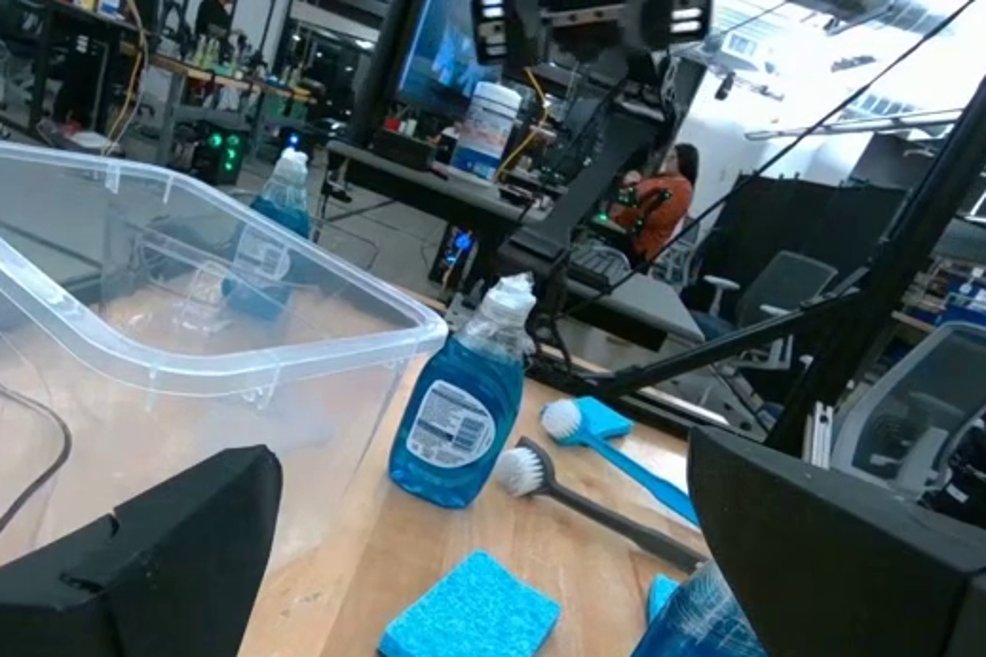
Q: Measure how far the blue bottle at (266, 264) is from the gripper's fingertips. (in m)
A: approx 0.294 metres
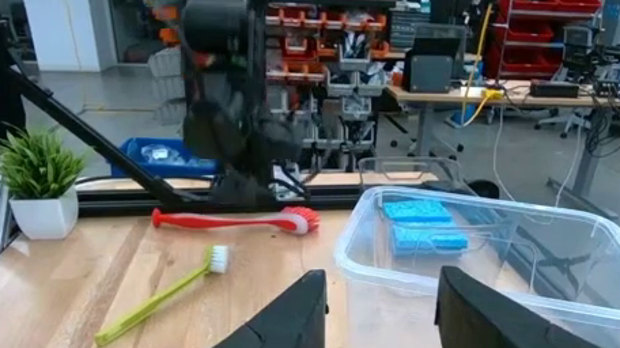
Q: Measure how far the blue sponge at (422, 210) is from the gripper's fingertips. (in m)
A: approx 0.399 metres
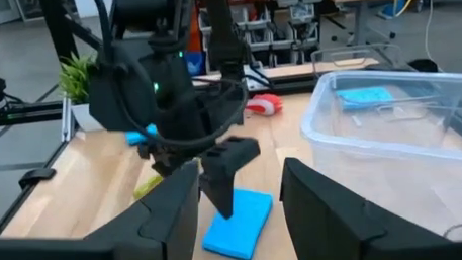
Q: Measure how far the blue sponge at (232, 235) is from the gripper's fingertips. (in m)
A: approx 0.314 metres
